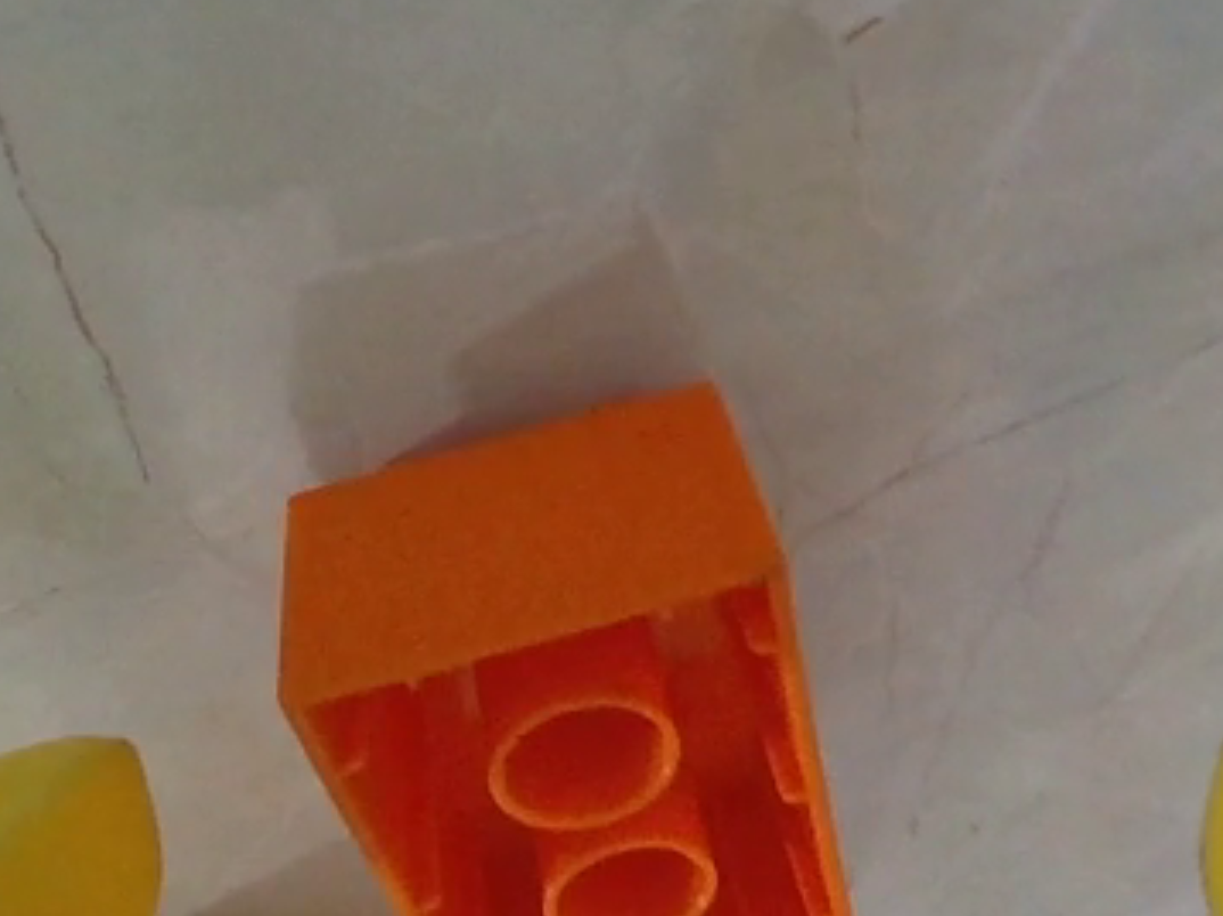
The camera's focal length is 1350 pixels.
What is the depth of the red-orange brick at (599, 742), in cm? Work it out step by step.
Real span ≈ 3.1 cm
Opposite edges: (342, 811), (804, 688)
Span in the image = √((804 - 342)² + (811 - 688)²) = 478 px
Depth = focal length · real span / span in the image = 1350 · 3.1 / 478 = 8.8 cm
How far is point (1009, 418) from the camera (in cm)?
11.1
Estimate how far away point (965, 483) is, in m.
0.114
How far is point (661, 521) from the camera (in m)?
0.088
